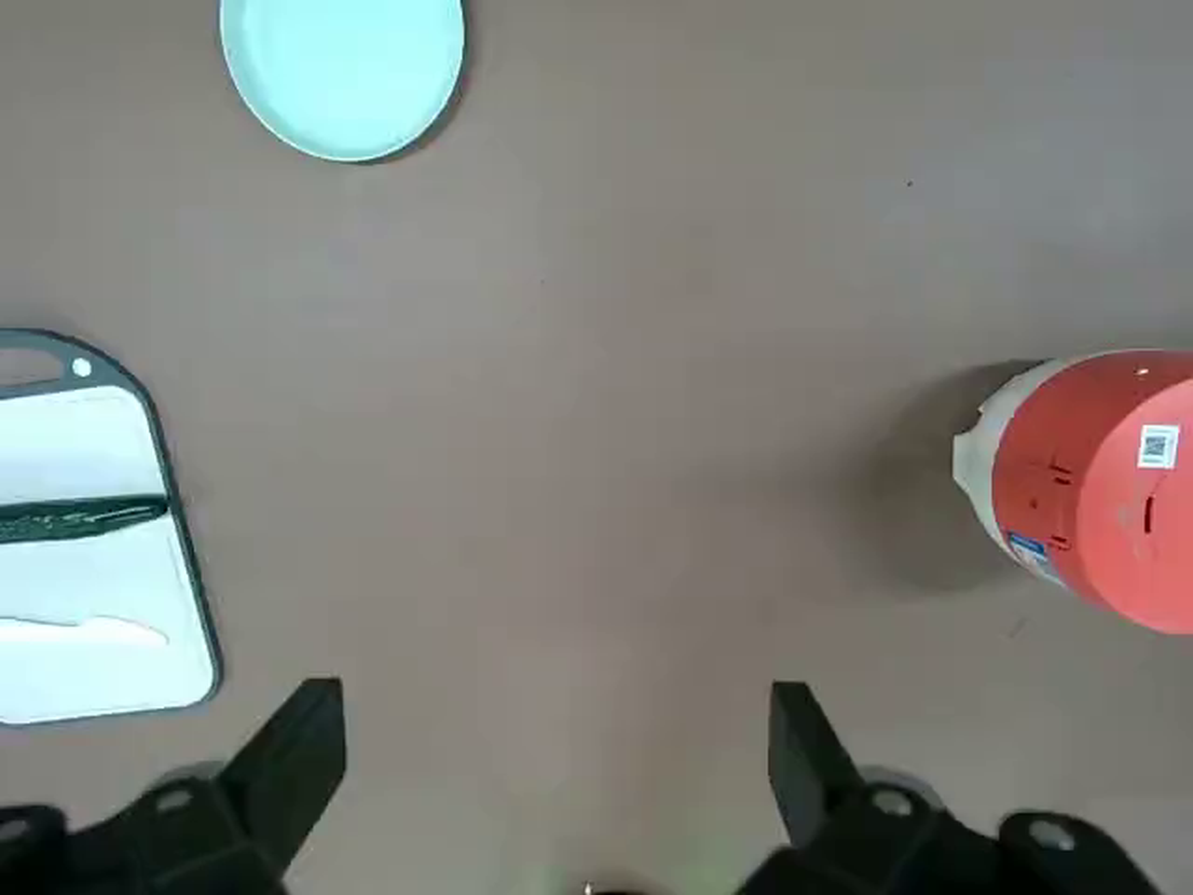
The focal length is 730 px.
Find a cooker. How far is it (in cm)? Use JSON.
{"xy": [1098, 489], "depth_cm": 43.0}
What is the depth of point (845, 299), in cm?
58.4
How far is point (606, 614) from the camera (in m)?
0.646
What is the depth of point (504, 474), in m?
0.623
